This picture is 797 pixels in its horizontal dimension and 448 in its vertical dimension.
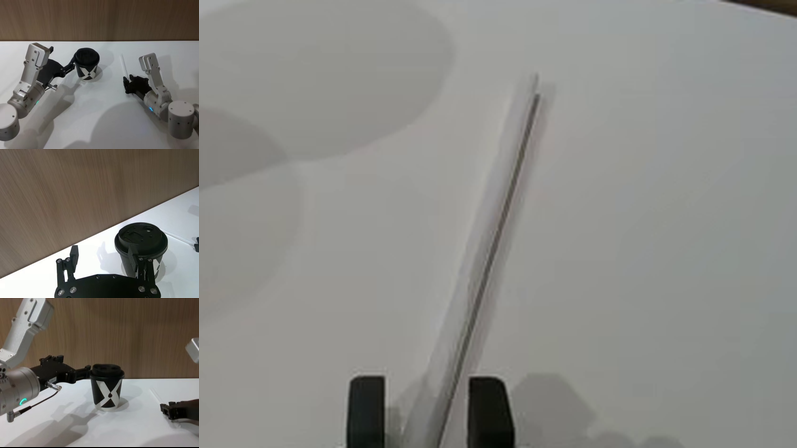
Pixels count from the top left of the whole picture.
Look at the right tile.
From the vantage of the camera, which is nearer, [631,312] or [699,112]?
[631,312]

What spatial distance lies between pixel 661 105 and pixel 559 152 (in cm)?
4.9

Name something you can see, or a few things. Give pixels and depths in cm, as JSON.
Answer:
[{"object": "straw", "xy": [491, 227], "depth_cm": 22.6}]

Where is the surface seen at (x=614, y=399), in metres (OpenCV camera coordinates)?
(0.029, 0.046, 0.198)

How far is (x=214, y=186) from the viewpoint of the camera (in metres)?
0.22

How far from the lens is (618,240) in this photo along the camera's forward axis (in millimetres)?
233

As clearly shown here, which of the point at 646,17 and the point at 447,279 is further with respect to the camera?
the point at 646,17

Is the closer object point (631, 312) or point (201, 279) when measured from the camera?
point (201, 279)

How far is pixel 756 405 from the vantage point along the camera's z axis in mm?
205

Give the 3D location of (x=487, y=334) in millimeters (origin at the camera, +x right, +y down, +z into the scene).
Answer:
(-3, 30, 202)

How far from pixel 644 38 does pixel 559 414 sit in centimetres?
16.7

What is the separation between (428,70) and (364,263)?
3.54 inches

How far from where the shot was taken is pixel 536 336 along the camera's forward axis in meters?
0.21

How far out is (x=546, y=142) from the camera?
253 mm

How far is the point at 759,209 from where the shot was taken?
25.2cm

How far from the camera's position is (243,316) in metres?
0.19

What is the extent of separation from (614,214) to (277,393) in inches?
4.63

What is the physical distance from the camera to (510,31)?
0.29 m
